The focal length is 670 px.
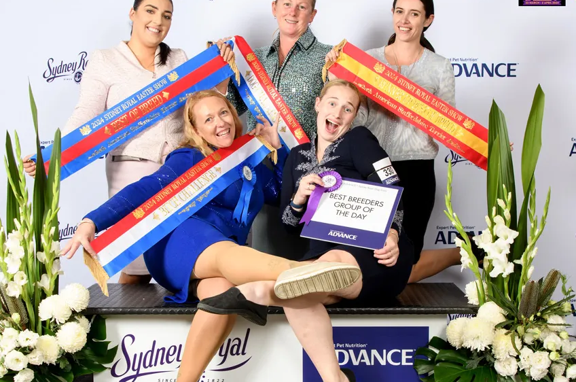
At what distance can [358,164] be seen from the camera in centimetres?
246

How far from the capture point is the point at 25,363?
2185 millimetres

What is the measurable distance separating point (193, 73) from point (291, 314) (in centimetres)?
124

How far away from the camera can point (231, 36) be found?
3.47 metres

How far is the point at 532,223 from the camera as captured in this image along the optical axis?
229 cm

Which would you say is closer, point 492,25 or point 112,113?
point 112,113

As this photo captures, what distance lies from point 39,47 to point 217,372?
6.90 ft

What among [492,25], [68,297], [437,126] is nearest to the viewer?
[68,297]

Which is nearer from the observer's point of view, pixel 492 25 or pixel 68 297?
pixel 68 297

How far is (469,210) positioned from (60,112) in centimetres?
224

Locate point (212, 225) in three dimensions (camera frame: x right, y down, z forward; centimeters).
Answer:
(-28, 13, 252)

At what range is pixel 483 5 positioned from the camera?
3497 millimetres

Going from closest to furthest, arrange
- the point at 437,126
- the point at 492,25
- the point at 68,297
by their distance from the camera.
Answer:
the point at 68,297
the point at 437,126
the point at 492,25

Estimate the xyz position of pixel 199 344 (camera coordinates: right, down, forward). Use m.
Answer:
(-0.29, 0.49, 2.16)

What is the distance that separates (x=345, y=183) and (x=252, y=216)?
1.40 ft

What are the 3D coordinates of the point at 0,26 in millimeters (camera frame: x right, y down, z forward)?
(-1518, -865, 3540)

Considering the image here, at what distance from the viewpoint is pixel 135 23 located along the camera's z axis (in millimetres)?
2948

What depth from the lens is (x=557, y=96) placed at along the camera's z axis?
3.53m

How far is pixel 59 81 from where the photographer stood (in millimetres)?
3558

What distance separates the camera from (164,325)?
238cm

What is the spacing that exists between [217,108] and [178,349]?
2.98 ft

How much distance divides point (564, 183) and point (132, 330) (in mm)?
2383

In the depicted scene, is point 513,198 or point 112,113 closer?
point 513,198
